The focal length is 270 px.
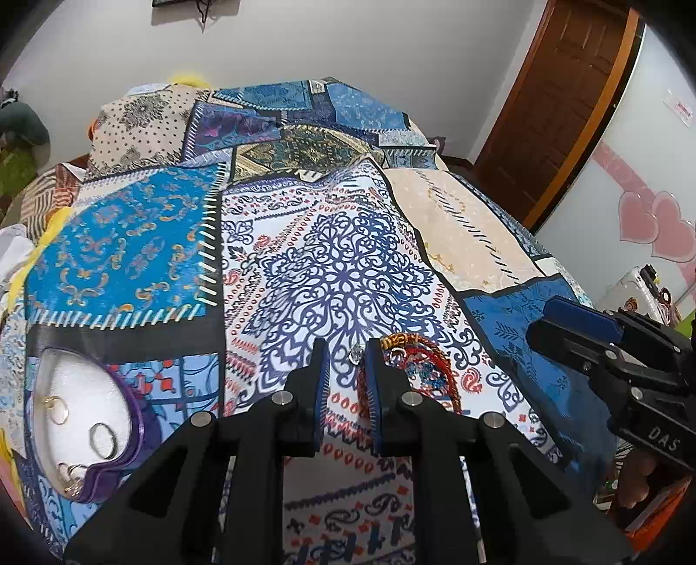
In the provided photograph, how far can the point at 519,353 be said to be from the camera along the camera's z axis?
0.468 ft

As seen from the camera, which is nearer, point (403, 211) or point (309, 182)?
point (403, 211)

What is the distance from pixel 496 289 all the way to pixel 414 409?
0.579 ft

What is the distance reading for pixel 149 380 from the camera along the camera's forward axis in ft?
0.42

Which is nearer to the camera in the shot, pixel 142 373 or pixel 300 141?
pixel 142 373

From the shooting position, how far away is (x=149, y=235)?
0.608 feet

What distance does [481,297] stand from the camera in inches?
7.10

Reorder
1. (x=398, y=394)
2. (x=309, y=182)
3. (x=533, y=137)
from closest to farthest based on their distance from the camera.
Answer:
(x=398, y=394)
(x=309, y=182)
(x=533, y=137)

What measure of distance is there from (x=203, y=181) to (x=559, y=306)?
376 millimetres

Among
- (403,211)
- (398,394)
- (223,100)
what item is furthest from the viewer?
(223,100)

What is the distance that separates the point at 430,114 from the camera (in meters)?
1.51

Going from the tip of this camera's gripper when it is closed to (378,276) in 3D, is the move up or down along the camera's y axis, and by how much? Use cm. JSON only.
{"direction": "up", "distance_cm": 3.7}

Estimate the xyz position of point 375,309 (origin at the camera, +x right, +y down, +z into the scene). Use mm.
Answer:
(15, 16, 149)

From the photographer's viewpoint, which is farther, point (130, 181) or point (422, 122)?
point (422, 122)

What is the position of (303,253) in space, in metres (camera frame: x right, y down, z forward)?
(-0.030, -0.018, 0.177)

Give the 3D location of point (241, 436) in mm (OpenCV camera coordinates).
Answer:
(-31, 45, 63)

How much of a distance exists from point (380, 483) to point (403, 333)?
8.0cm

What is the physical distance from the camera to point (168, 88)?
0.40m

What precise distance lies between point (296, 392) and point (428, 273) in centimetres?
13.6

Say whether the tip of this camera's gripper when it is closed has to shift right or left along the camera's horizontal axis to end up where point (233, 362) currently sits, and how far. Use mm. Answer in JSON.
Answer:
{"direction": "left", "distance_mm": 68}

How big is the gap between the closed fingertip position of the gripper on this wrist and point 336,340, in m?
0.008

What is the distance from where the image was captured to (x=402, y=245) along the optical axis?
7.63 inches

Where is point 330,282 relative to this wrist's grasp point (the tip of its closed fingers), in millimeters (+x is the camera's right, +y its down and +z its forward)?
(-10, -33, 20)

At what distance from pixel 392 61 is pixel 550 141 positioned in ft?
3.63

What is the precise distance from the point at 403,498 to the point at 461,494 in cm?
6.5

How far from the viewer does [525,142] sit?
1373mm

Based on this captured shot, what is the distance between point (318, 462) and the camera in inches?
3.78
